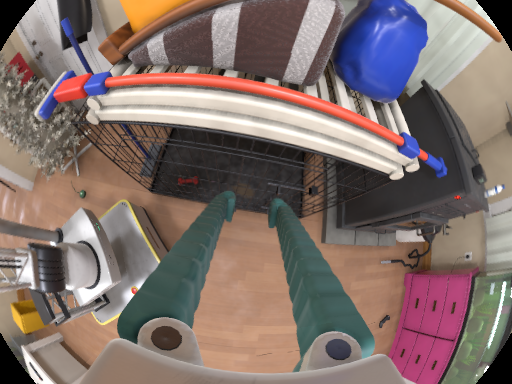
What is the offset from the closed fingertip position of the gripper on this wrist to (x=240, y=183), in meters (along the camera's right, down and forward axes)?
(-0.096, -0.086, 0.863)

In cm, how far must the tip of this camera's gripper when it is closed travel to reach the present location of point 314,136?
20.7

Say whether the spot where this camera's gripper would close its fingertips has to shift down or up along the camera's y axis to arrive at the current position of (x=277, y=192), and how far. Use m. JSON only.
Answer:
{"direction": "up", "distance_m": 0.028}

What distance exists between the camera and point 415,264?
120.6cm

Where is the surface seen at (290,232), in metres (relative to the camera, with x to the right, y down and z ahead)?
(0.033, 0.039, 0.163)

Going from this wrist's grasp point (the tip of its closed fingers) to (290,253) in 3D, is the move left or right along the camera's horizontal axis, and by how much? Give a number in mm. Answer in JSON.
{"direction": "right", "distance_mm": 36}

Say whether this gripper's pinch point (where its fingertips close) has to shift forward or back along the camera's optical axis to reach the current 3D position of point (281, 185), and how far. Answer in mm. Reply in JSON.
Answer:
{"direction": "forward", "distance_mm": 278}

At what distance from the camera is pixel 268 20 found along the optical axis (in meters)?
0.207

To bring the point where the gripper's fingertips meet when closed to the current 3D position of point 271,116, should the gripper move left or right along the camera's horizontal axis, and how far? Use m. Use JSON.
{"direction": "right", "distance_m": 0.038}

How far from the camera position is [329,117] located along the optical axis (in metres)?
0.316

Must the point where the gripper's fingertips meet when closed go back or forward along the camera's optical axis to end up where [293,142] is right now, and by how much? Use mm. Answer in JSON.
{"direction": "forward", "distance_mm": 74}

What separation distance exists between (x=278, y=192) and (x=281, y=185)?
0.031 meters

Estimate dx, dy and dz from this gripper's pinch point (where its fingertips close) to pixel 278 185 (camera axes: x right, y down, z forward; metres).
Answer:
(0.080, -0.051, 0.269)

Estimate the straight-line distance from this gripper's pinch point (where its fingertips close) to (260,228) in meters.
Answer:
0.836

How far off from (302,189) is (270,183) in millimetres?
114

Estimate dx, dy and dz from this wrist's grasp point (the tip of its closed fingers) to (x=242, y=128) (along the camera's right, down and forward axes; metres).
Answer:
(-0.021, -0.163, 0.050)

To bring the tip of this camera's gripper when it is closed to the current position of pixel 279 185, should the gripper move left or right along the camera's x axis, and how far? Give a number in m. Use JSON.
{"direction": "right", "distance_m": 0.084}

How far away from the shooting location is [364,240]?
44.52 inches

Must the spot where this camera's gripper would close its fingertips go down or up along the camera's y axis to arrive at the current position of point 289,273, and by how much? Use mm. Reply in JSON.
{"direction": "down", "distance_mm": 33}
